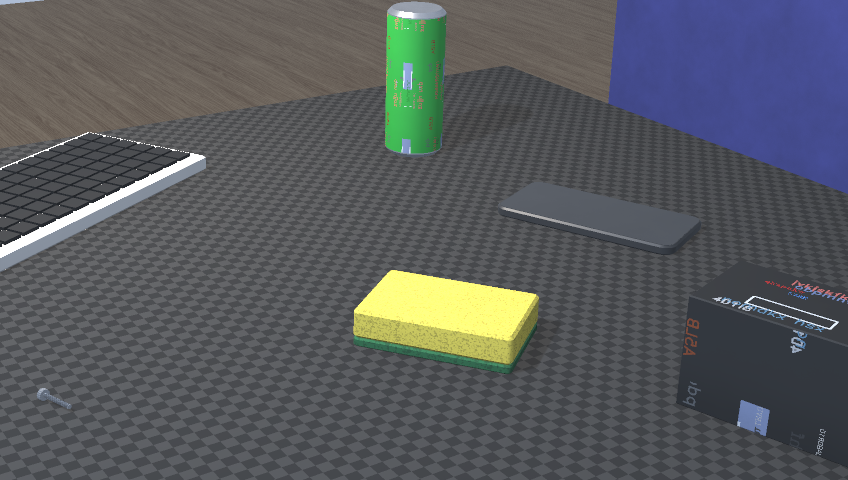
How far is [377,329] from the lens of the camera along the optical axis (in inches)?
31.61

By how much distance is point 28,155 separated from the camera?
113.0 centimetres

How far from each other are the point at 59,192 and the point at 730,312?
1.813 ft

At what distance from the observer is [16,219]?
952mm

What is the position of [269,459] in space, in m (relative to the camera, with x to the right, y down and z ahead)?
(-0.085, 0.120, 0.690)

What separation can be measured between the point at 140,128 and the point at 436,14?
31.5cm

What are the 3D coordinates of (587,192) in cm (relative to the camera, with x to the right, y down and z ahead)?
(13.8, -4.0, 106.0)

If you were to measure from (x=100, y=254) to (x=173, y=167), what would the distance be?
0.514ft

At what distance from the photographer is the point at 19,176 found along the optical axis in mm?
1033

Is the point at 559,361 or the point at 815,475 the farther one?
the point at 559,361

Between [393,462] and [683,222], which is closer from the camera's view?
[393,462]

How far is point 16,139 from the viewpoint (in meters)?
3.517

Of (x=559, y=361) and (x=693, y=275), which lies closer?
(x=559, y=361)

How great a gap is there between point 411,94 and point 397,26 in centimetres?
6.2

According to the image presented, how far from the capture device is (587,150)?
1186 mm

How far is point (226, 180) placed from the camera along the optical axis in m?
1.086

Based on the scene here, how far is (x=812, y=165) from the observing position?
1.346 metres
